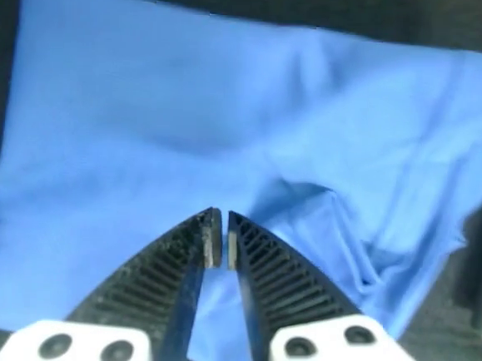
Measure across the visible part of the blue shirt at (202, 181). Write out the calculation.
Physical span: about 20.7 cm
Opposite edges: (2, 144), (461, 229)
Span in the image = sqrt((461 - 2)^2 + (229 - 144)^2) = 467 px
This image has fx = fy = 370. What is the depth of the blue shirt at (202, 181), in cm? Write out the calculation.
Depth = focal length * physical span / span in the image = 370 * 20.7 / 467 = 16.4 cm
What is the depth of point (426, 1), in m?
0.154
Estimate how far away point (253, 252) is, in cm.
11.0
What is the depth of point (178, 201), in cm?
16.1
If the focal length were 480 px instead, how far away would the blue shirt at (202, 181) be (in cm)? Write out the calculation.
Depth = focal length * physical span / span in the image = 480 * 20.7 / 467 = 21.3 cm
